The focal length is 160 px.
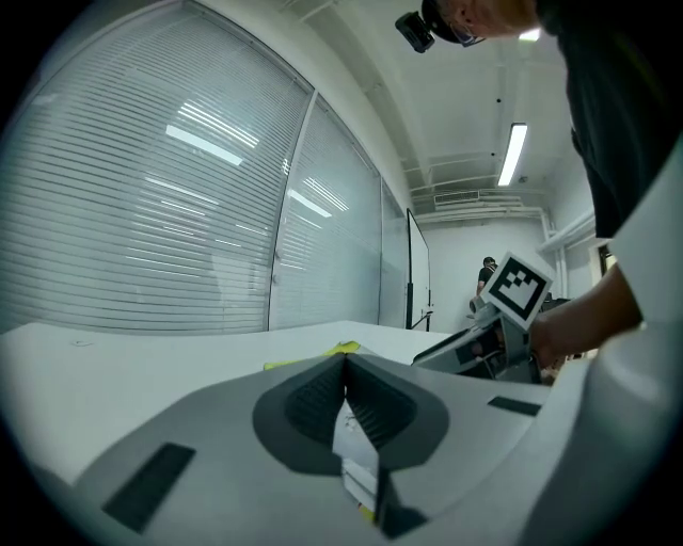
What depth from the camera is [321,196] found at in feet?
2.688

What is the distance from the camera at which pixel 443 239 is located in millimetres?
2914

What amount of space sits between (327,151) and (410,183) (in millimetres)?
2562

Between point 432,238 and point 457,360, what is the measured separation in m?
3.466

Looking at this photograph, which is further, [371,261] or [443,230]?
[443,230]

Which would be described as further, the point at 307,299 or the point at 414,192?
the point at 414,192

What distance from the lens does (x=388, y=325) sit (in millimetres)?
1635

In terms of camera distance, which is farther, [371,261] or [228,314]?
[371,261]

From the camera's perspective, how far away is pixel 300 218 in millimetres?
702

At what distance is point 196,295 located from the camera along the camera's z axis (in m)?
0.372

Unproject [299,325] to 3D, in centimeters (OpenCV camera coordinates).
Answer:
(-19.1, 24.3, 69.1)

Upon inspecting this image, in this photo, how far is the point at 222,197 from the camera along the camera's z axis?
427 mm

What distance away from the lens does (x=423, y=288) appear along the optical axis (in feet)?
4.787

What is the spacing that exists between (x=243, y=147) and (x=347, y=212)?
0.696 m

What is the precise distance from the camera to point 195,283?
0.371 meters

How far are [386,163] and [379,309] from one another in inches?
68.63

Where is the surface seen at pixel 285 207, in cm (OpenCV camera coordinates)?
(-23.7, -27.1, 62.9)
